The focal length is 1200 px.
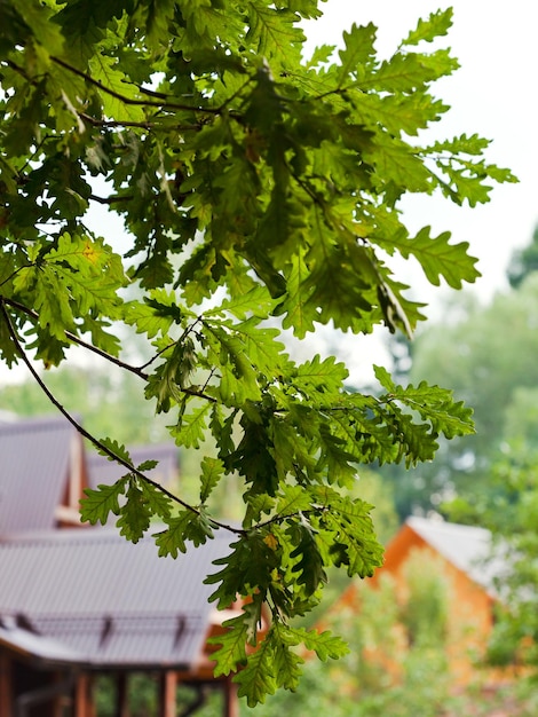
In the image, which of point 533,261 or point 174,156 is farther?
point 533,261

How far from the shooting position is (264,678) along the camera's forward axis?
1.83 metres

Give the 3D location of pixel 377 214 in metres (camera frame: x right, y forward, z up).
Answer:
(0.15, 1.62, 0.19)

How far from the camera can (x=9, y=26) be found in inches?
48.8

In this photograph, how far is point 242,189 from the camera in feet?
4.57

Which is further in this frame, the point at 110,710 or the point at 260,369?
the point at 110,710

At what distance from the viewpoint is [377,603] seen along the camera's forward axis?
2164 centimetres

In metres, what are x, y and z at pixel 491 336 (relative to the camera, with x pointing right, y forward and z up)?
(8.08, 43.38, 0.81)

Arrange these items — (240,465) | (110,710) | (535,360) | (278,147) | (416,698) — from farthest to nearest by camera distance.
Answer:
1. (535,360)
2. (416,698)
3. (110,710)
4. (240,465)
5. (278,147)

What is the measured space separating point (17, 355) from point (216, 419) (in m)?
0.40

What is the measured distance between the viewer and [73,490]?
15234mm

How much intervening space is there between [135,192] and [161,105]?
0.33 metres

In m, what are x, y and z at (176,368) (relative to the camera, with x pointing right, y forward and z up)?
(-0.13, 1.74, -0.01)

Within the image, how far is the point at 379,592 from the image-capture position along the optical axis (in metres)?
22.7

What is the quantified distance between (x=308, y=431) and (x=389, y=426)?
17cm

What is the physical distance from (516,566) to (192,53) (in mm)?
12030

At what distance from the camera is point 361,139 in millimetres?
1404

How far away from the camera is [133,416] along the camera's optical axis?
37.9 metres

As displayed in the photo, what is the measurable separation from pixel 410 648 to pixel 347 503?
22161mm

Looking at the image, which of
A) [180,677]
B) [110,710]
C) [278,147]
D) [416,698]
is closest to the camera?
[278,147]

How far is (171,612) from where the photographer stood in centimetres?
1160

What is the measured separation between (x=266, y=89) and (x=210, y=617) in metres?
10.6

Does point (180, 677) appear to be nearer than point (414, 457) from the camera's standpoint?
No
